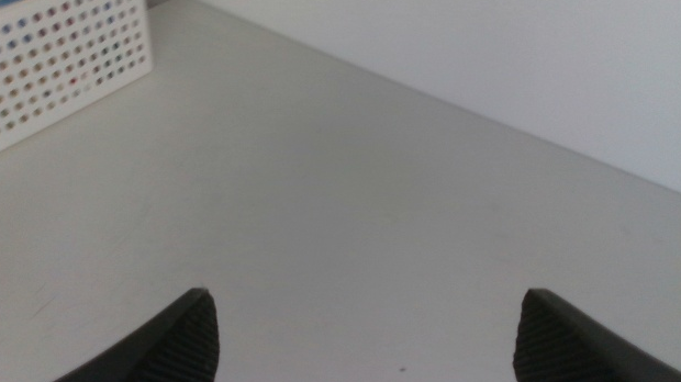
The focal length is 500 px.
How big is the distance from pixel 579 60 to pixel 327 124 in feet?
0.931

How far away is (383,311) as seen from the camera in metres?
0.426

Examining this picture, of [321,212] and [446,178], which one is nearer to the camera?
[321,212]

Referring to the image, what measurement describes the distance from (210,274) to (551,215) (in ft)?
1.121

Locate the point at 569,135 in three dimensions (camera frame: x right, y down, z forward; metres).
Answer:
(0.262, -0.063, 0.569)

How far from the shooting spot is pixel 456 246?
47.7 cm

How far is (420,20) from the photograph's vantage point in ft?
1.936

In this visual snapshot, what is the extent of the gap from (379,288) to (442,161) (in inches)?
7.44

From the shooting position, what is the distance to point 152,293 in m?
0.437

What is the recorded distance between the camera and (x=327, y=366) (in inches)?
15.41

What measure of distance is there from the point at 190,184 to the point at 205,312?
44.6cm

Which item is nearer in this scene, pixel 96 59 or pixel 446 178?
pixel 446 178

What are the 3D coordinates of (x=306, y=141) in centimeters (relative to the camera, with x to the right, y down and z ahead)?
(-4.0, -5.9, 58.8)

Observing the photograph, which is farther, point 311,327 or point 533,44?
point 533,44

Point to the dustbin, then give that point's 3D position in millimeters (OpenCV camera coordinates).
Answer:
(68, 53), at (-305, -155, 562)

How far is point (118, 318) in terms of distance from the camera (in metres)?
0.419

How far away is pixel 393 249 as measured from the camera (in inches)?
18.65

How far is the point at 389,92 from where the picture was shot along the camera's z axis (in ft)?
2.173
